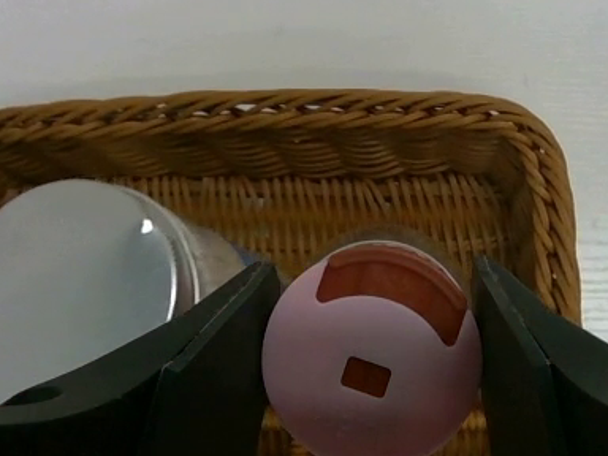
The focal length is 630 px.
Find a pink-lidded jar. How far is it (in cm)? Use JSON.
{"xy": [369, 364], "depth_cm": 11.5}
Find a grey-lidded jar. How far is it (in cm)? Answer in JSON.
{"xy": [60, 285], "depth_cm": 14.7}
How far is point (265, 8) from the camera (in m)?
0.341
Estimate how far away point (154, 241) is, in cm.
14.8
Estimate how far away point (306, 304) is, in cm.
11.9
